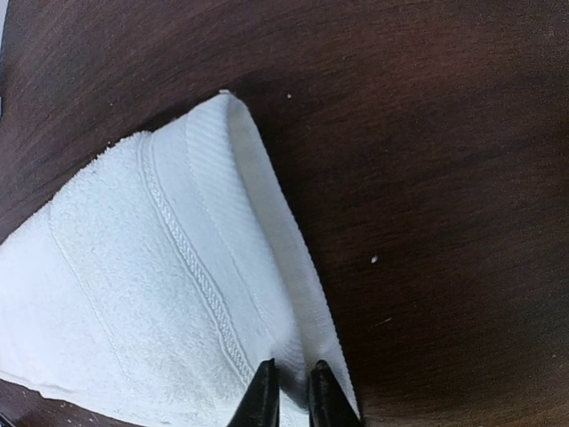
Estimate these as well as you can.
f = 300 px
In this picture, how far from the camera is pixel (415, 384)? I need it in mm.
approximately 85 millimeters

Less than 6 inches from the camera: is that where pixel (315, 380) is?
yes

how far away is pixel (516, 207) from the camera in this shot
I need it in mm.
approximately 71 millimeters

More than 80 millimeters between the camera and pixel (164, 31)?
yes

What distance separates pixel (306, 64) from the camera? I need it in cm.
approximately 8.5 centimeters

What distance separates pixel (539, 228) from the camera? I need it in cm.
approximately 7.0 centimeters

